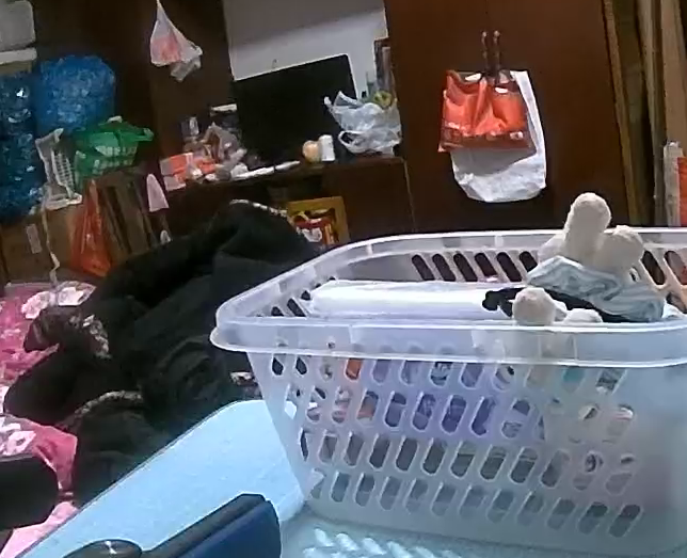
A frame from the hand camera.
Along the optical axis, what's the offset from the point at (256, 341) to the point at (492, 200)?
225.2 cm
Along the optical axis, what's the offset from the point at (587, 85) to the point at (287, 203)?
75.3 cm
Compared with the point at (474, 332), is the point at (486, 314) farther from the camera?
yes
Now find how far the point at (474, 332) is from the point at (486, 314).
6.0 cm
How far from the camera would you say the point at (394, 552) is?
41.8 cm
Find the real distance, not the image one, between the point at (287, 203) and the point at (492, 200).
92.7 cm
